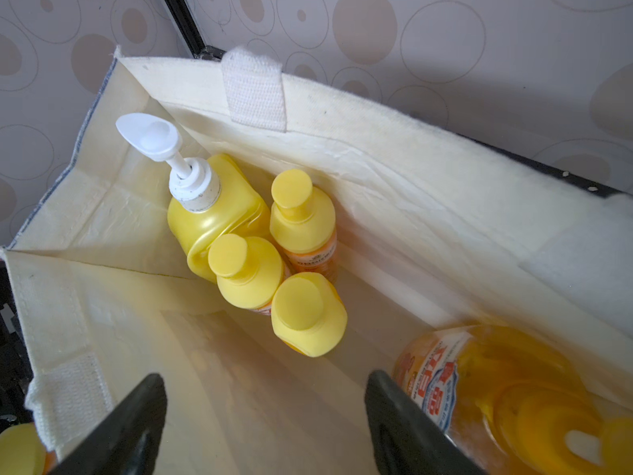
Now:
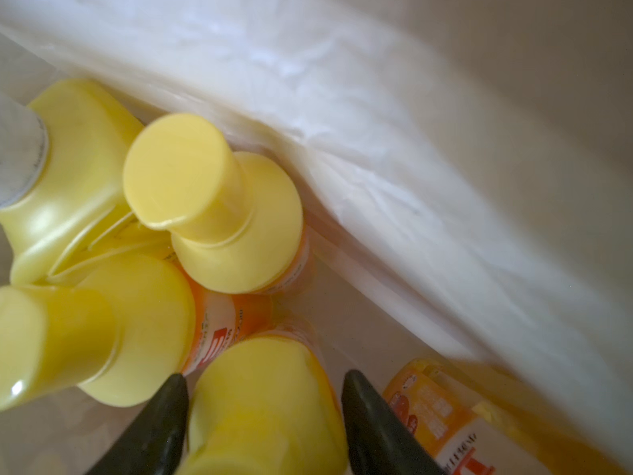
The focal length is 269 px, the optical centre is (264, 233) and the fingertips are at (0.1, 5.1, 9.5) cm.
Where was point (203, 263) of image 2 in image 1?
[290, 233]
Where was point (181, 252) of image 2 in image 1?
[278, 230]
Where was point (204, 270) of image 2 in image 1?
[289, 237]
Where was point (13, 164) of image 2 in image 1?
[213, 191]
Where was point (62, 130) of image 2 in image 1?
[224, 178]
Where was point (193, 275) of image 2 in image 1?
[282, 243]
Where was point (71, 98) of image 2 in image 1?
[223, 163]
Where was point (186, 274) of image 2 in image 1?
[274, 247]
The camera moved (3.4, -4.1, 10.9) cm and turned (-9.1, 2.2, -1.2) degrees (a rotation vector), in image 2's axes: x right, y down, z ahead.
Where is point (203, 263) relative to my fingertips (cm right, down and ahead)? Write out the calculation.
Same point in image 1: (290, 233)
Lens distortion: small
Corrected for the turn = (290, 233) rotated by (9.1, -2.2, 1.2) degrees = (280, 190)
Disparity in x = 280 - 203 = 77 px
Pixels from centre = 280 - 264 = 16 px
Depth = (focal length * move right - pixels from centre * move ahead) / disparity = (269 * 3.4 - 16 * 10.9) / 77 = (914.6 - 174.4) / 77 = 740.2 / 77 = 9.6 cm
Right of the camera = (x - centre x) * depth / focal length = (203 - 264) * 9.6 / 269 = -2.2 cm
Down from the camera = (y - centre y) * depth / focal length = (263 - 233) * 9.6 / 269 = 1.1 cm
Offset = (right, down, depth) - fingertips = (-2.2, 1.1, 9.6) - (0.1, 5.1, 9.5) = (-2.3, -4.0, 0.1) cm
Between the fingers? no
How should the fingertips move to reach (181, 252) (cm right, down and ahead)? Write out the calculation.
Same point in image 1: (278, 230)
Lens distortion: small
Corrected for the turn = (278, 230) rotated by (9.1, -2.2, 1.2) degrees = (268, 187)
Disparity in x = 268 - 181 = 87 px
Pixels from centre = 268 - 264 = 4 px
Depth = (focal length * move right - pixels from centre * move ahead) / disparity = (269 * 3.4 - 4 * 10.9) / 87 = (914.6 - 43.6) / 87 = 871 / 87 = 10.0 cm
Right of the camera = (x - centre x) * depth / focal length = (181 - 264) * 10.0 / 269 = -3.1 cm
Down from the camera = (y - centre y) * depth / focal length = (252 - 233) * 10.0 / 269 = 0.7 cm
Offset = (right, down, depth) - fingertips = (-3.1, 0.7, 10.0) - (0.1, 5.1, 9.5) = (-3.2, -4.4, 0.5) cm
Between the fingers? no
